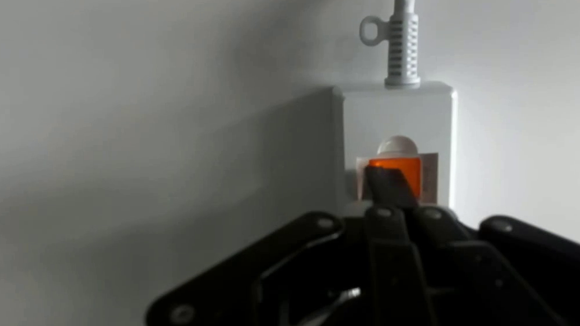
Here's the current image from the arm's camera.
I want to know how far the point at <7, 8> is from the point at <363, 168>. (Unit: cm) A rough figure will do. 18
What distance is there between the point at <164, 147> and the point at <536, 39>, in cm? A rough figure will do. 19
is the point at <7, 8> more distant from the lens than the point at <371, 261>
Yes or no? yes
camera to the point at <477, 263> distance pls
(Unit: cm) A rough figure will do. 10
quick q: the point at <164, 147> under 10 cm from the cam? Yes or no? no
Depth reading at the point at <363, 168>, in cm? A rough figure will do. 18
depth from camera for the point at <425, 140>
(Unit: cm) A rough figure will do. 17
